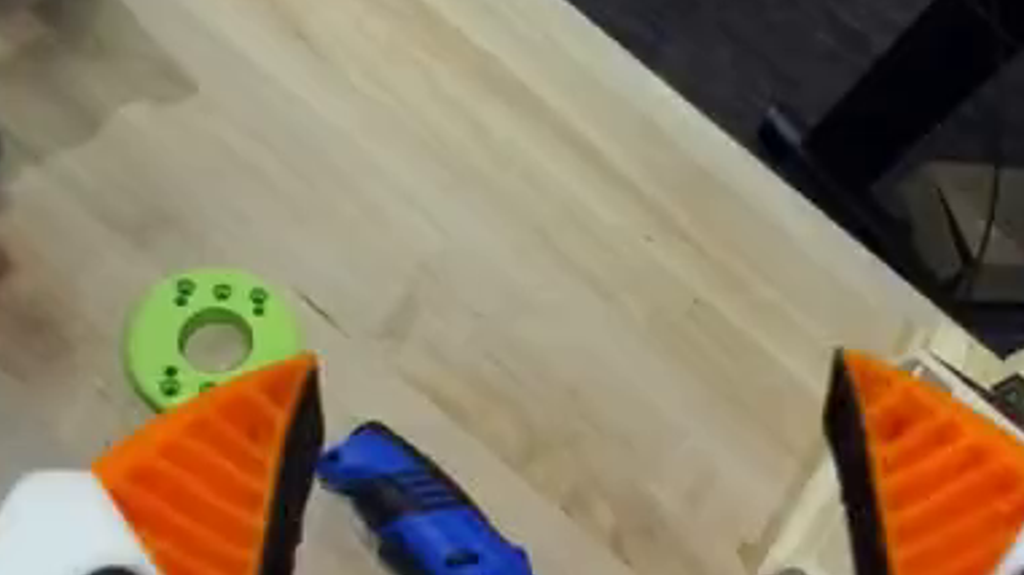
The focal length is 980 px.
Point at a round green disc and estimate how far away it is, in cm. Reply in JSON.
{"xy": [210, 296], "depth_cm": 53.2}
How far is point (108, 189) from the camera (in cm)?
56.0
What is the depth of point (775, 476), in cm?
62.4
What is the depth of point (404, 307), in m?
0.590
